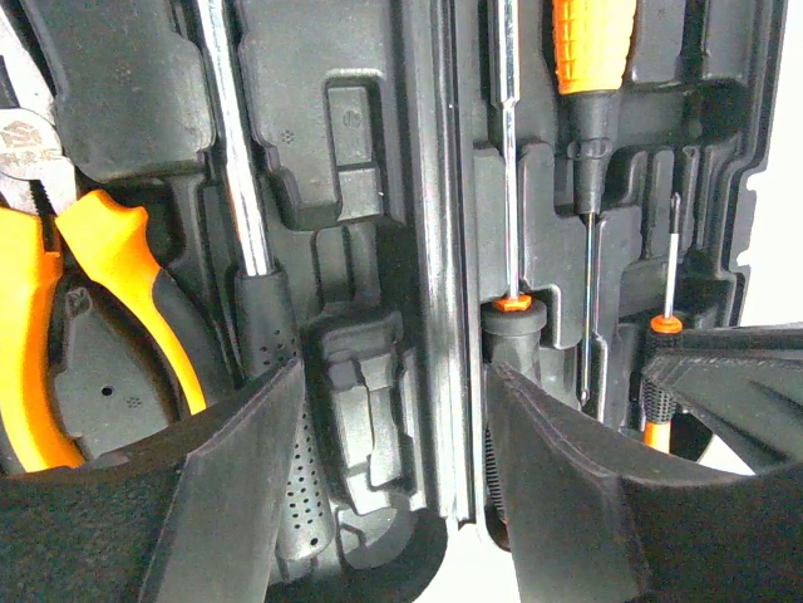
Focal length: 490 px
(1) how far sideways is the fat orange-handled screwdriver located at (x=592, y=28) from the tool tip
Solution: Right: 0.065 m.
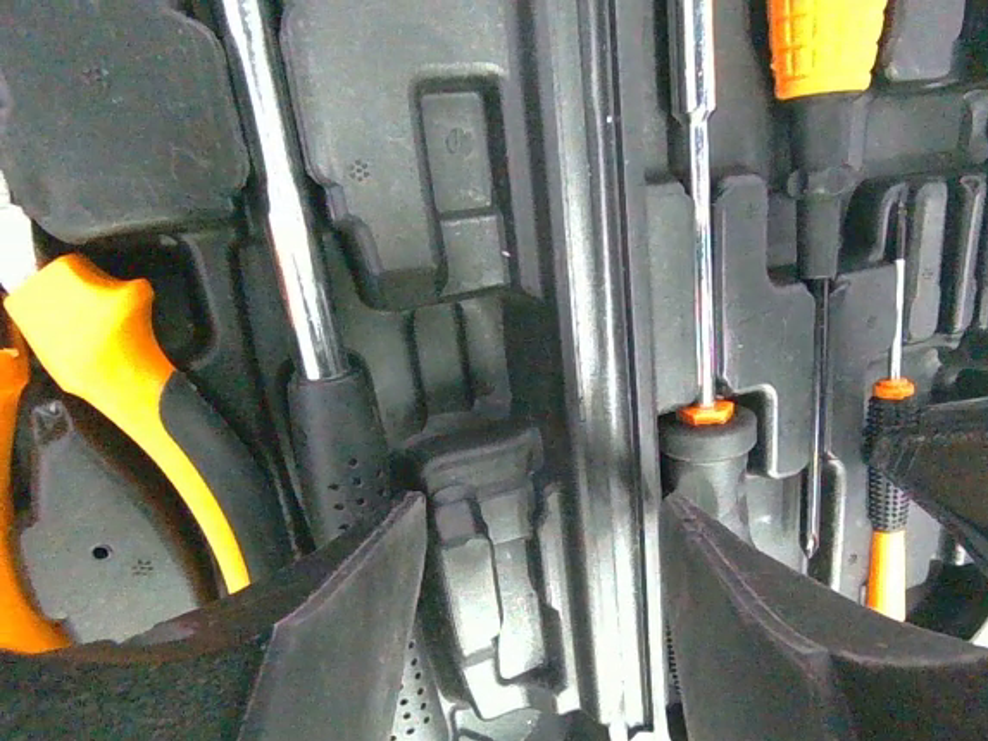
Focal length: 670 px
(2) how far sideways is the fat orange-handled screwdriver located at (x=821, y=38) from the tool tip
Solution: Right: 0.062 m.
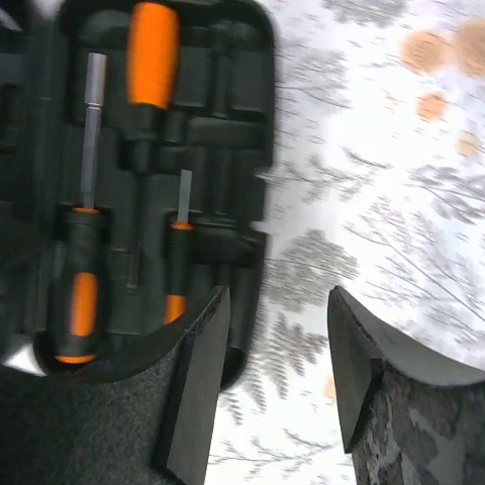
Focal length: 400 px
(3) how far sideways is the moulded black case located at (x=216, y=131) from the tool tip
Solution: Left: 0.042 m.
